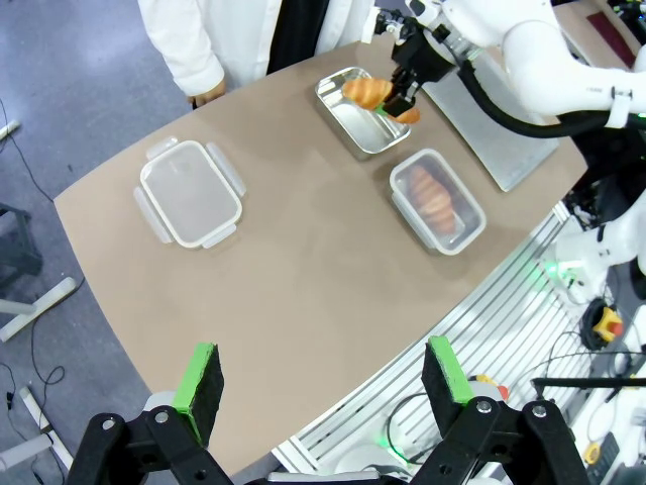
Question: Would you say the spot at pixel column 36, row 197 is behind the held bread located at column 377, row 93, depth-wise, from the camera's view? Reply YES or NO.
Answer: YES

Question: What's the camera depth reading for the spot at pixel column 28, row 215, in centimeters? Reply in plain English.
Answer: From the lens, the spot at pixel column 28, row 215 is about 133 cm away.

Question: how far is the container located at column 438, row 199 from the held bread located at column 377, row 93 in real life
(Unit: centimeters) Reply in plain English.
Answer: The container located at column 438, row 199 lies at a distance from the held bread located at column 377, row 93 of about 23 cm.

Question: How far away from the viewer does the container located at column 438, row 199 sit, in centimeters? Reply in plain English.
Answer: The container located at column 438, row 199 is at a depth of 66 cm.

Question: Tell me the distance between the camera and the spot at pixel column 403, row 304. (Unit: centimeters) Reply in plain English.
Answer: In camera coordinates, the spot at pixel column 403, row 304 has a depth of 64 cm.

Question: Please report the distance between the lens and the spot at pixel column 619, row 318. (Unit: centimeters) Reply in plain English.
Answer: Relative to the camera, the spot at pixel column 619, row 318 sits at a depth of 82 cm.

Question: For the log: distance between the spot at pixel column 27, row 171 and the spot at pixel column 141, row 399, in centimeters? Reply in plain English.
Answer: The vector from the spot at pixel column 27, row 171 to the spot at pixel column 141, row 399 has a length of 124 cm.

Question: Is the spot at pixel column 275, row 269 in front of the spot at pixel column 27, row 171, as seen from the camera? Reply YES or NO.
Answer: YES

